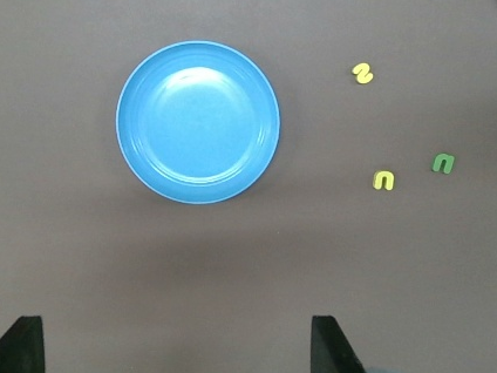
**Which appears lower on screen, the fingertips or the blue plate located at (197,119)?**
the fingertips

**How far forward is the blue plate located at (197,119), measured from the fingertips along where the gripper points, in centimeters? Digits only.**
40.8

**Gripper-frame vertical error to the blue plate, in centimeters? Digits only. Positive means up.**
7.0

